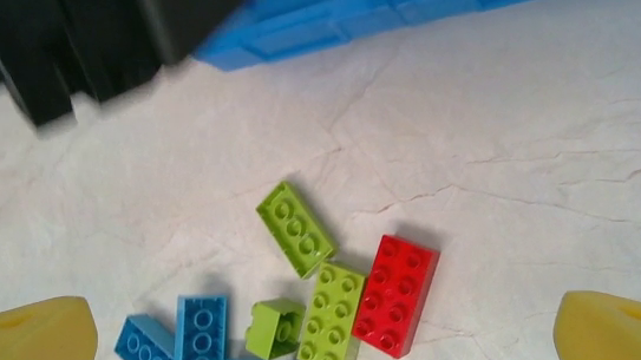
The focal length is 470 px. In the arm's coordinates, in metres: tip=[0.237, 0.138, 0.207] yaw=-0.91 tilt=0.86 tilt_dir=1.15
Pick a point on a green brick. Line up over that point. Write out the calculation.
Green brick: at (301, 236)
Spot straight below the gripper: (494, 286)
Offset right in the picture ≈ -0.122 m
Offset up in the picture ≈ 0.034 m
Picture right, in the arm's axes = (cos(yaw), sin(yaw)) = (cos(-0.91), sin(-0.91)) = (0.614, -0.790)
Picture up, in the arm's axes = (-sin(yaw), cos(yaw)) = (0.790, 0.614)
Move = offset right × picture right + offset up × picture up = -0.122 × (0.614, -0.790) + 0.034 × (0.790, 0.614) = (-0.048, 0.117) m
Goal = tip + move = (0.237, 0.138) + (-0.048, 0.117) = (0.189, 0.255) m
Length of the move = √((-0.048)² + 0.117²) = 0.126 m
Lined up to begin with (within 0.02 m)? 0.126 ≥ 0.02, so no
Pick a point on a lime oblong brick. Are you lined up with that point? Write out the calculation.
Lime oblong brick: at (272, 335)
Spot straight below the gripper: (494, 286)
Offset right in the picture ≈ -0.131 m
Offset up in the picture ≈ -0.029 m
Picture right, in the arm's axes = (cos(yaw), sin(yaw)) = (cos(-0.91), sin(-0.91)) = (0.614, -0.790)
Picture up, in the arm's axes = (-sin(yaw), cos(yaw)) = (0.790, 0.614)
Move = offset right × picture right + offset up × picture up = -0.131 × (0.614, -0.790) + (-0.029) × (0.790, 0.614) = (-0.103, 0.086) m
Goal = tip + move = (0.237, 0.138) + (-0.103, 0.086) = (0.134, 0.224) m
Length of the move = √((-0.103)² + 0.086²) = 0.134 m
Lined up (within 0.02 m)? 0.134 ≥ 0.02, so no
